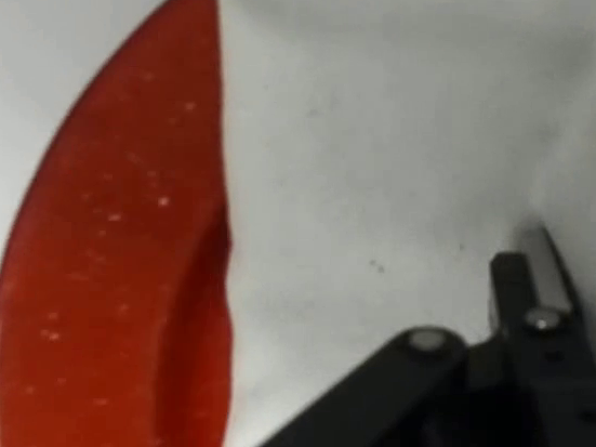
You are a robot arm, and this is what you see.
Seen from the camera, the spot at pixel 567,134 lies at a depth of 147 mm.
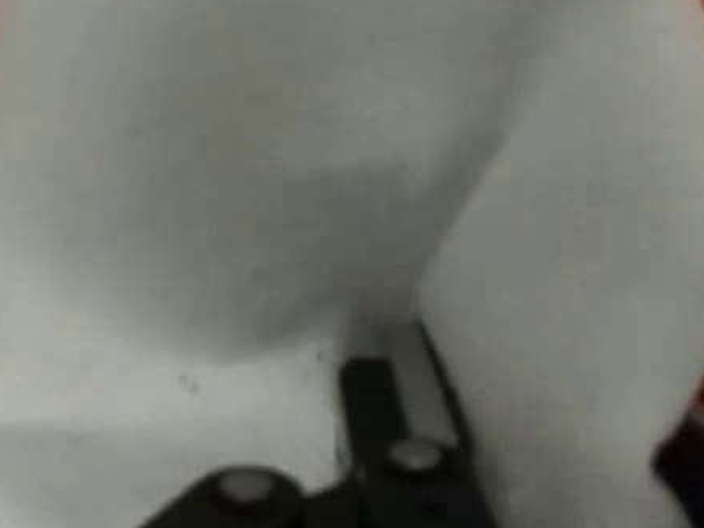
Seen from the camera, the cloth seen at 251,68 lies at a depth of 153 mm.
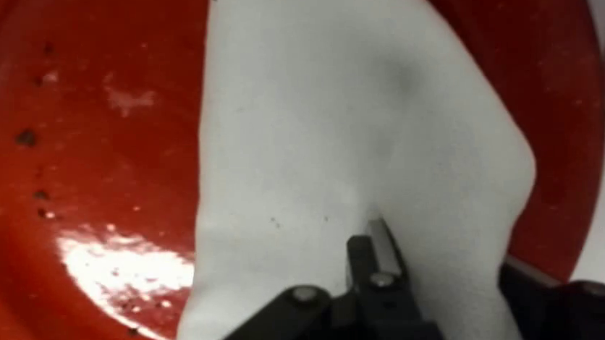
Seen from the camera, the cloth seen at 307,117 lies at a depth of 162 mm.
